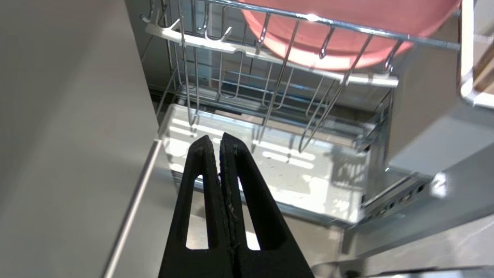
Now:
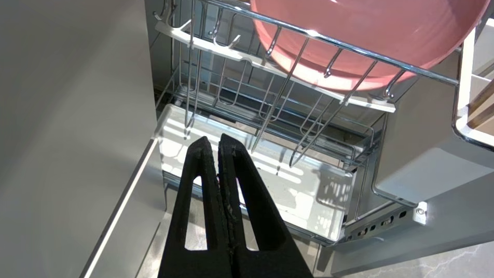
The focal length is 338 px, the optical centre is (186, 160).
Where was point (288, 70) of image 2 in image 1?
[283, 56]
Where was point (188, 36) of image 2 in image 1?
[179, 34]
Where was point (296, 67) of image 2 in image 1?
[290, 52]
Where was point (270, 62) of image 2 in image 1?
[264, 50]
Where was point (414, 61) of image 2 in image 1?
[412, 30]
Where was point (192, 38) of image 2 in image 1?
[183, 36]
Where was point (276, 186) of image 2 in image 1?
[289, 173]
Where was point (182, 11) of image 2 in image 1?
[172, 10]
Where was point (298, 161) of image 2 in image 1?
[307, 146]
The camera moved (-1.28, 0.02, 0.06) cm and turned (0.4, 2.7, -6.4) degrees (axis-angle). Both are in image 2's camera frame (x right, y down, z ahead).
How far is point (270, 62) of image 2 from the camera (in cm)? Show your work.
Same point in image 1: (264, 50)
Lens distortion: small
With the camera's turn undone = (264, 50) rotated by (-0.4, -2.7, 6.4) degrees = (259, 62)
Shift in x = 259 - 270 = -11 px
Pixels from centre = 259 - 186 = 73 px
Depth = (focal length * move right - pixels from centre * move ahead) / shift = (338 * (-1.28) - 73 * 0.06) / (-11) = (-432.64 - 4.38) / (-11) = -437.02 / (-11) = 39.7 cm
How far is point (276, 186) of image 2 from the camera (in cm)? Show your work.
Same point in image 1: (289, 173)
Lens distortion: small
With the camera's turn undone = (289, 173) rotated by (-0.4, -2.7, 6.4) degrees = (270, 186)
Shift in x = 270 - 276 = -6 px, too small to triangulate
Depth: about 65.6 cm
